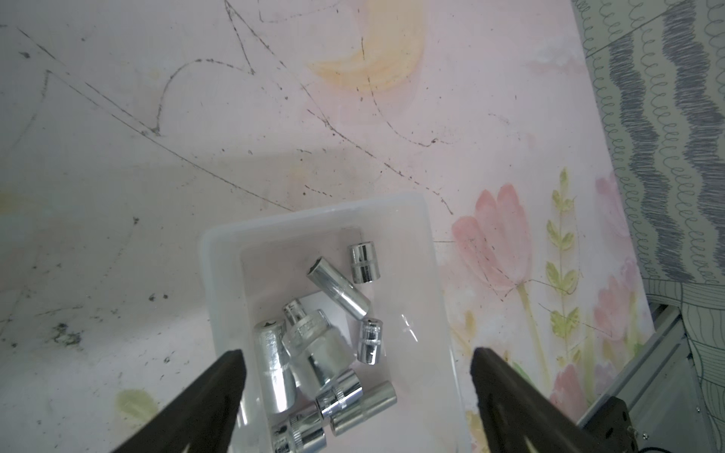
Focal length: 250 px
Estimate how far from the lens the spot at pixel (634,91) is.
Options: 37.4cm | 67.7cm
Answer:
37.4cm
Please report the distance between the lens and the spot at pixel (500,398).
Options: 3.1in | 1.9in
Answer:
3.1in
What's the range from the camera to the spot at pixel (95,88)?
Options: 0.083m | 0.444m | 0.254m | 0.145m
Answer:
0.145m
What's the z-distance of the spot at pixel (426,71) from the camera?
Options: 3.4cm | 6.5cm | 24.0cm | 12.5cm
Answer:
24.0cm
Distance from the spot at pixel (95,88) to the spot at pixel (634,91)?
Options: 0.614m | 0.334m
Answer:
0.614m
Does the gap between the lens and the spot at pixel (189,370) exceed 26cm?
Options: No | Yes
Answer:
No
